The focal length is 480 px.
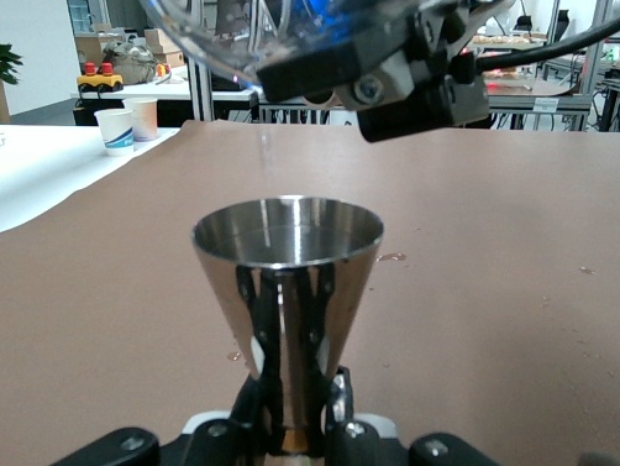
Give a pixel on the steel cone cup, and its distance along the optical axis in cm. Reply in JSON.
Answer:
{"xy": [285, 273], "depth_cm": 9.7}

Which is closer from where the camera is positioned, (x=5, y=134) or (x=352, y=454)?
(x=352, y=454)

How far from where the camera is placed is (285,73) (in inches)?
6.87

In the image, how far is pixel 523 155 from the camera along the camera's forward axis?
0.91m

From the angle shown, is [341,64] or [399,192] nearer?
[341,64]

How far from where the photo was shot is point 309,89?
6.98 inches

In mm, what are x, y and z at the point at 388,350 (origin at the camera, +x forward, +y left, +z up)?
(379, -63, -93)

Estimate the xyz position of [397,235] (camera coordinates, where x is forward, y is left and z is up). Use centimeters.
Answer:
(58.1, -10.7, -0.3)

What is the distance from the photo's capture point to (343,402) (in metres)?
0.14

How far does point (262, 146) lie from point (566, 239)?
0.62m

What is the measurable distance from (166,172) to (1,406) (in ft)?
1.80

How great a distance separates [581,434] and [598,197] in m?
0.51

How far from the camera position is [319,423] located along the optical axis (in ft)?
0.42

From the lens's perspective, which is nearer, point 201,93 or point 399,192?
point 399,192

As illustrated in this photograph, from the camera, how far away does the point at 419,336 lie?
394mm

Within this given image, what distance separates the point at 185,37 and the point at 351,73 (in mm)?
65

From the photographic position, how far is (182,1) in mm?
179

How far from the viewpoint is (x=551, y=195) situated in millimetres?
699
